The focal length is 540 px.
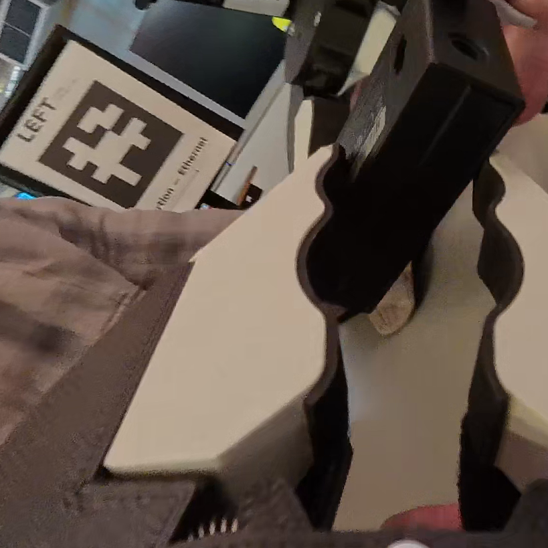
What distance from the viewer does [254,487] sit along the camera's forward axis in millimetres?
70

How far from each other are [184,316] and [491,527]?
0.21 metres

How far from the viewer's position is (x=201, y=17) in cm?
364.7

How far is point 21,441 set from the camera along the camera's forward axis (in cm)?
7.7

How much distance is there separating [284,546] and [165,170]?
3.007ft

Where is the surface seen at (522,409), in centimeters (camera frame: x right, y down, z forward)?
(3.2, 1.7, 6.6)

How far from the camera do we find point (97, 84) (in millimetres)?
899

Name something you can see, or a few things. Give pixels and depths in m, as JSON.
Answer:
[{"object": "switch", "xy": [417, 141], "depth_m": 0.113}]

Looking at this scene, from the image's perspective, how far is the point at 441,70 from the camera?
0.10m

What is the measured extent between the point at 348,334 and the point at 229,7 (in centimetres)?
35.4

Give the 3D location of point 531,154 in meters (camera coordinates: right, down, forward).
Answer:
(0.190, -0.088, 0.362)

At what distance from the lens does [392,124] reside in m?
0.11

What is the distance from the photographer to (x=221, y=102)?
156.55 inches

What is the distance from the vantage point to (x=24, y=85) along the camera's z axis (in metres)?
0.89
